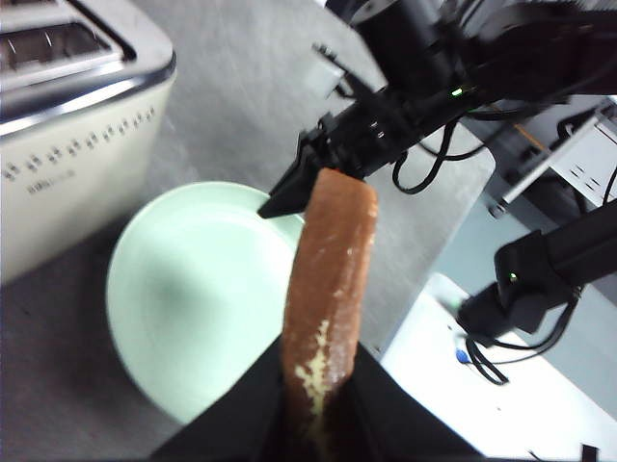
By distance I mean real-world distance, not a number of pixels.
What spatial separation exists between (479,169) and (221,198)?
0.587 meters

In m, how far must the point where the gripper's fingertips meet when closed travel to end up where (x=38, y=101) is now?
0.219

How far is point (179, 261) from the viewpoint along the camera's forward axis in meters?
0.428

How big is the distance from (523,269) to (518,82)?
23.8 cm

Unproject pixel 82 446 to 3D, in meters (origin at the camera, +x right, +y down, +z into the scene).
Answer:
(-0.165, 0.153, 0.311)

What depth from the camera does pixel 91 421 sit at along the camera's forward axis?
1.059ft

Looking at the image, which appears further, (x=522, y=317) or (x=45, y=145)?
(x=522, y=317)

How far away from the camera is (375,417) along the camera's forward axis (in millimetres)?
76

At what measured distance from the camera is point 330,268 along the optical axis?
81mm

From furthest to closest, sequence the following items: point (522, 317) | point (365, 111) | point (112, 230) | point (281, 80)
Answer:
point (281, 80) > point (522, 317) > point (112, 230) > point (365, 111)

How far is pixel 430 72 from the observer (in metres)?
0.318

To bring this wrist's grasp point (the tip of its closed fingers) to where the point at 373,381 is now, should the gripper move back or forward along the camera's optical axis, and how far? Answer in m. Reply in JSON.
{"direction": "back", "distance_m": 0.035}

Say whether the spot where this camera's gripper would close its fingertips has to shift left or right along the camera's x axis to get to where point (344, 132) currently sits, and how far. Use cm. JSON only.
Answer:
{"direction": "right", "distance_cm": 2.3}

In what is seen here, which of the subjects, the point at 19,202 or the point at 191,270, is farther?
the point at 191,270

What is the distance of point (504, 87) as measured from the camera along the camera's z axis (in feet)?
1.040

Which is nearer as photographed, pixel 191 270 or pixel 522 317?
pixel 191 270

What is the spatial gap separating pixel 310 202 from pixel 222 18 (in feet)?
2.526

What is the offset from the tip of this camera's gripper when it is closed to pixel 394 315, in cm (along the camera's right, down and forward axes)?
(9.5, 7.2, 40.7)

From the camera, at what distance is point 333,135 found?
377mm

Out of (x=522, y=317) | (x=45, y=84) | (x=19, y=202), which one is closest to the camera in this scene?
(x=45, y=84)

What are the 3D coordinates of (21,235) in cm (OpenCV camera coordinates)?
(-20.3, 0.3, 30.3)

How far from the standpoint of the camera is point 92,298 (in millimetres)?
375

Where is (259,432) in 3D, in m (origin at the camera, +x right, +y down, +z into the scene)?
(-0.009, 0.033, 0.073)

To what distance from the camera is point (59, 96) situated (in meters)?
0.251

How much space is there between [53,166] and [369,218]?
0.260 metres

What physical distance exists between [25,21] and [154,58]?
7.9 cm

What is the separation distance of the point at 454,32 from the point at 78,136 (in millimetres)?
260
